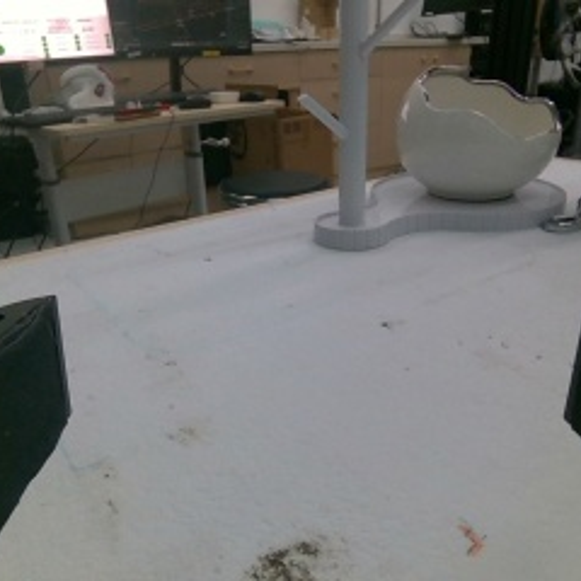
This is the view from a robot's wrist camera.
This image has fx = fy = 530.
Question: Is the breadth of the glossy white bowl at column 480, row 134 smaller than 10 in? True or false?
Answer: true

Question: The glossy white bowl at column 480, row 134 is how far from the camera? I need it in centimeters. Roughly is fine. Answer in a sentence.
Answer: The glossy white bowl at column 480, row 134 sits 40 cm from the camera.

